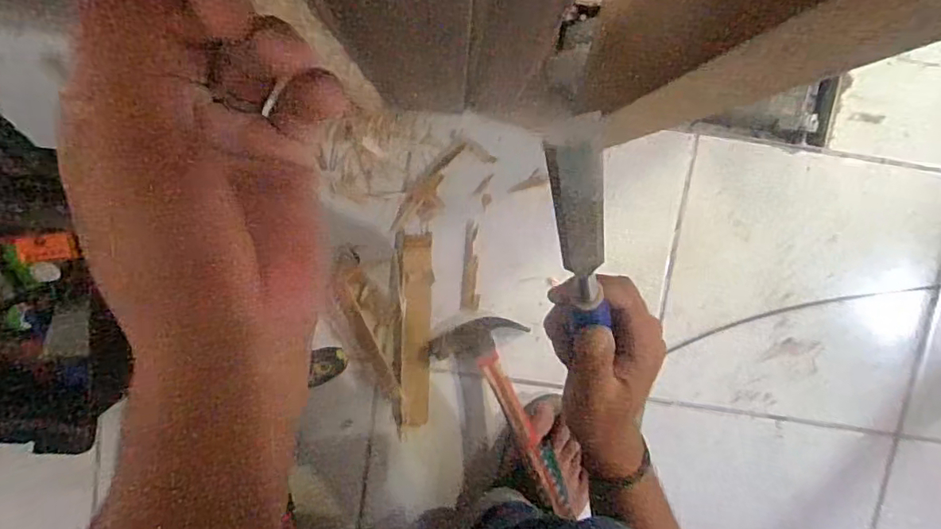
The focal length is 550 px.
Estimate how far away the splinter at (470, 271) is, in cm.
59.5
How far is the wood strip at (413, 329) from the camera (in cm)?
60.1
